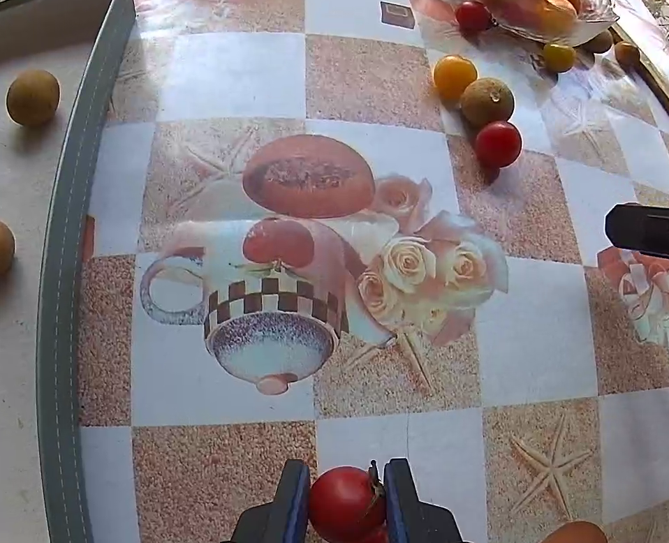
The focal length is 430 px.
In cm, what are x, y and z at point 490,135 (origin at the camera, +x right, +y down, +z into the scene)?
(6.8, -6.3, 17.9)

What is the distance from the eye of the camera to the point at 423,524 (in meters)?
0.079

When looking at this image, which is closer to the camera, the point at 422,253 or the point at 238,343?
the point at 238,343

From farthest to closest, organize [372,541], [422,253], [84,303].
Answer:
[422,253], [84,303], [372,541]

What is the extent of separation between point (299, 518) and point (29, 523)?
10.9 centimetres

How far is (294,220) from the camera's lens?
0.165 m

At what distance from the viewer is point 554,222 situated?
190 millimetres

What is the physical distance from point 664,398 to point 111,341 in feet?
0.854

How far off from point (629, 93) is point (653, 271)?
158 mm

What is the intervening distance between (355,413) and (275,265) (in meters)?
0.061

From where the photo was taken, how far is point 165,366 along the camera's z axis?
13.9 centimetres

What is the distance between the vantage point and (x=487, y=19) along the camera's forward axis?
218 millimetres

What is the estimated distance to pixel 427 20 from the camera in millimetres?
226

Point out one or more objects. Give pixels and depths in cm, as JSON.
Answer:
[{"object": "tray", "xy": [64, 303], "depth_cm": 12.2}, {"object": "stemmed tomato", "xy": [343, 502], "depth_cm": 9.9}]

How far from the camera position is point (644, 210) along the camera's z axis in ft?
0.451

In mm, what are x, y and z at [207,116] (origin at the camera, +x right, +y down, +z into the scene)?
(-55, -70, 176)

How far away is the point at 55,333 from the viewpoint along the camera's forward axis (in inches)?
4.44

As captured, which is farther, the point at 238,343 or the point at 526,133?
the point at 526,133
